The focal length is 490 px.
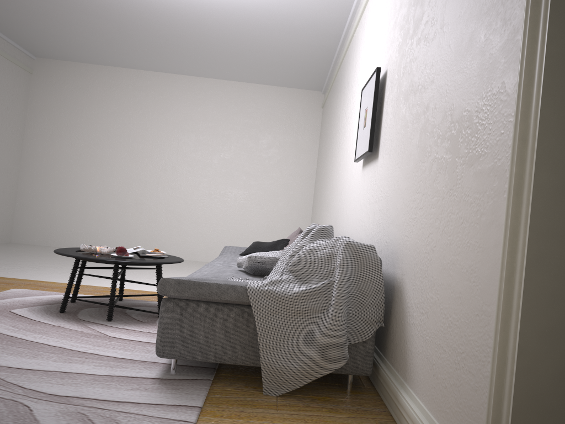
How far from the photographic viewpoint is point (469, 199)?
1636mm

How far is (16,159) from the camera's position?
823cm

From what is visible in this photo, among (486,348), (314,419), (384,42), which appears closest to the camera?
(486,348)

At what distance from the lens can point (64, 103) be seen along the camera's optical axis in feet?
27.7

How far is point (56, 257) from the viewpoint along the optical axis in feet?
22.7

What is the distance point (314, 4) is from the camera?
531 centimetres

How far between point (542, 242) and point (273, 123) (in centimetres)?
768

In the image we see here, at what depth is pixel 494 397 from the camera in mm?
1268

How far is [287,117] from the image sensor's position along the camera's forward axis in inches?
341

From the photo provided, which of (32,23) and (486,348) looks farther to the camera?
(32,23)

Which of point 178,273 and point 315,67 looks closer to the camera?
point 178,273

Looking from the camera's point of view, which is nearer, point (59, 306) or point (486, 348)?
point (486, 348)

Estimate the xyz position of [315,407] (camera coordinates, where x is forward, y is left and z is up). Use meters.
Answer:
(2.21, -0.06, -0.88)

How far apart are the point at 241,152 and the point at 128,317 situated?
17.6 ft

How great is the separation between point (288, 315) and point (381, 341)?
60cm

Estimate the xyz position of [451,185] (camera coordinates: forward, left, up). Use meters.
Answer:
(1.82, -0.56, 0.10)

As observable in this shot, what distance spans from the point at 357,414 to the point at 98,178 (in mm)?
7472

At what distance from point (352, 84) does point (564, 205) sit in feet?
12.9

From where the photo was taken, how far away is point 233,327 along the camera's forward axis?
2.39 m

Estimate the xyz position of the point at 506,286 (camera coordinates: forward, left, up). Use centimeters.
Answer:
(127, -53, -19)

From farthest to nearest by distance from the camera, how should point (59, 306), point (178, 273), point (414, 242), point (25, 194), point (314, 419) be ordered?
1. point (25, 194)
2. point (178, 273)
3. point (59, 306)
4. point (414, 242)
5. point (314, 419)

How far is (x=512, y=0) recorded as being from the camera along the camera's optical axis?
1.47 metres

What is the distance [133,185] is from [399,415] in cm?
734
